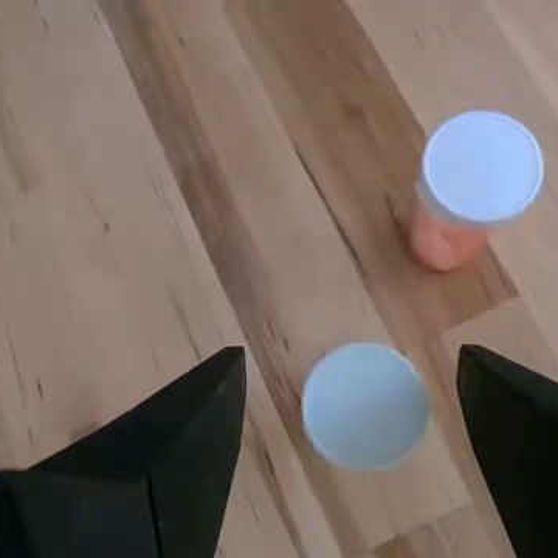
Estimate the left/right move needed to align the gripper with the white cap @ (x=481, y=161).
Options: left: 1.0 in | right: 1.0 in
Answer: right: 1.0 in
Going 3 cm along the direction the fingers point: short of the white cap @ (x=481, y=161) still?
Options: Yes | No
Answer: No
